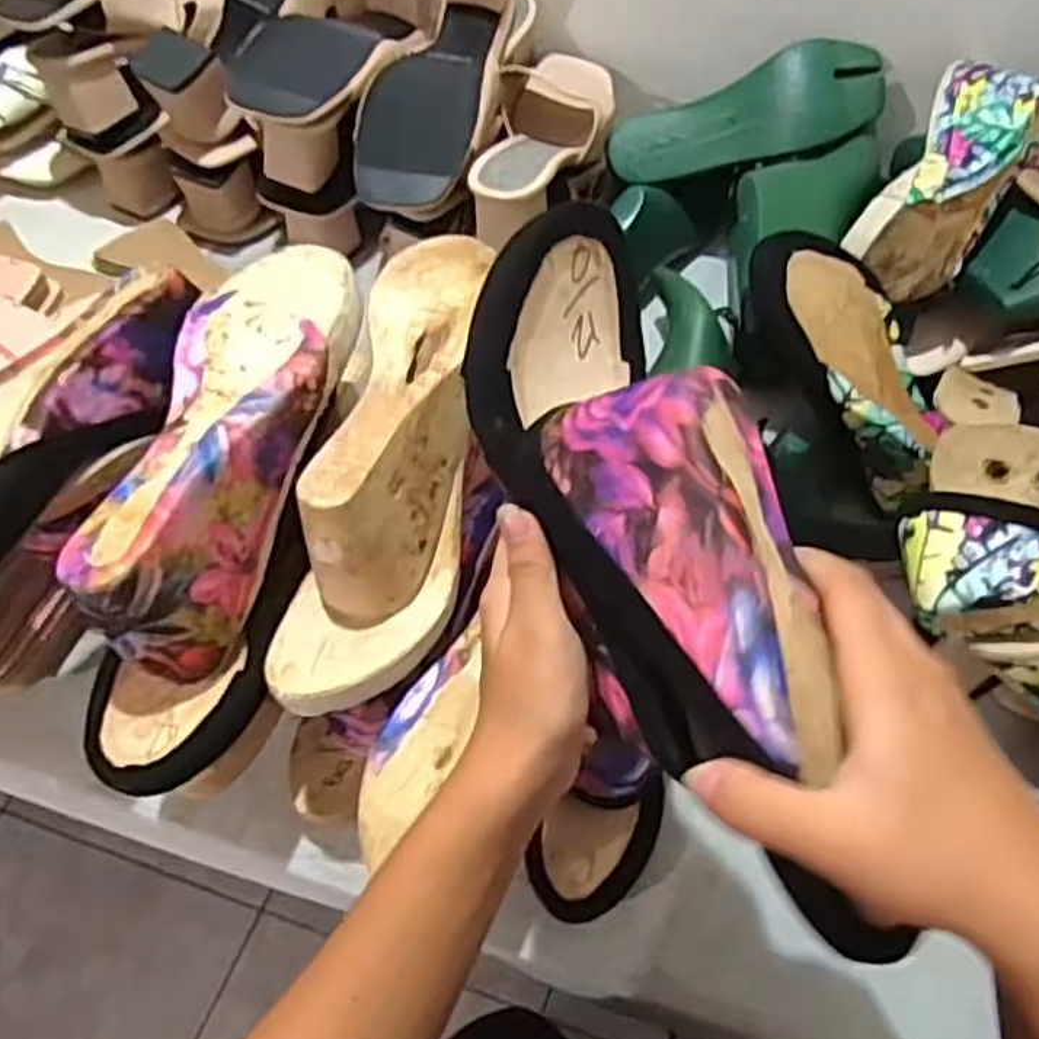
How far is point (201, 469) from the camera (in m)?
0.425
